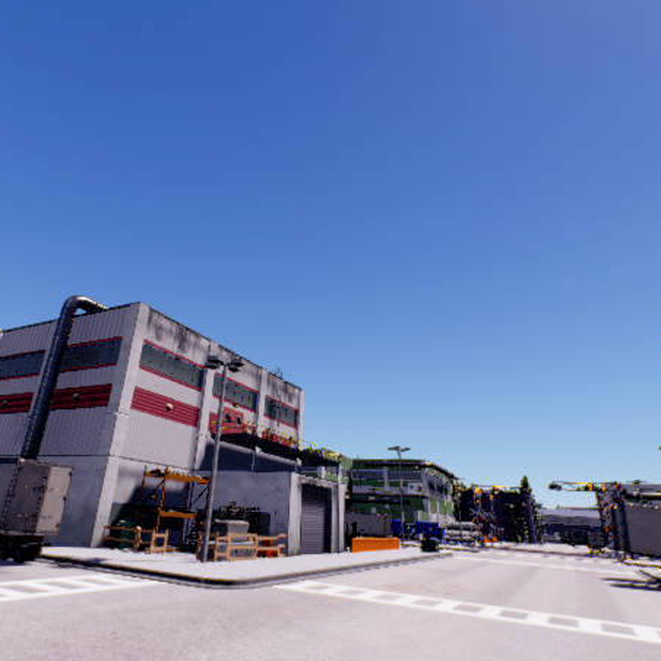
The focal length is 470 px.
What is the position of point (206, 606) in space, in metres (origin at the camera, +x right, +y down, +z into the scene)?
(-3.62, 7.88, 13.54)

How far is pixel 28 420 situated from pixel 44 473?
49.8ft

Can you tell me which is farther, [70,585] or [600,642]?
[70,585]

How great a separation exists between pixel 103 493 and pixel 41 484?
8.18 meters

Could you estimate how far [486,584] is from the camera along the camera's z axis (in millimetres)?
25311

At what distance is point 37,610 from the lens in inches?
439

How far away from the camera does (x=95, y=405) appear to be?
29194mm

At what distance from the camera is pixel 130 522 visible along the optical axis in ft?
87.7

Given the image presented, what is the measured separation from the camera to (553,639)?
1317 cm

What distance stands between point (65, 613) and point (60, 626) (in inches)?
56.3

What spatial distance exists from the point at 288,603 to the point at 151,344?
2119cm

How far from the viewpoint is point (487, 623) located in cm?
1460

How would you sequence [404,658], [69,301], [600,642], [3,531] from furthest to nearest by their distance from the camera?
[69,301] > [3,531] > [600,642] > [404,658]

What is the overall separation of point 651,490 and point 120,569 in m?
90.5

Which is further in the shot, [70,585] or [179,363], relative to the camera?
[179,363]

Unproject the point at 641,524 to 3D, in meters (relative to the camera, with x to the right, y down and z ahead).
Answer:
(18.45, 11.69, 31.28)

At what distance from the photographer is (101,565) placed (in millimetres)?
19081

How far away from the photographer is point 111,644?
29.6ft

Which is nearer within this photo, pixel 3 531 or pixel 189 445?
pixel 3 531

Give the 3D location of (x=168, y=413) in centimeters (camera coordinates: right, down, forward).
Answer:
(-1158, 591, 3234)

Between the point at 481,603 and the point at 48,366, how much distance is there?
2782 centimetres

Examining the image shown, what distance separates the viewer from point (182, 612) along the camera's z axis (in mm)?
12469

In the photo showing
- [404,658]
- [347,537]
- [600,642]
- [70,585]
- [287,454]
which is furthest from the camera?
[347,537]
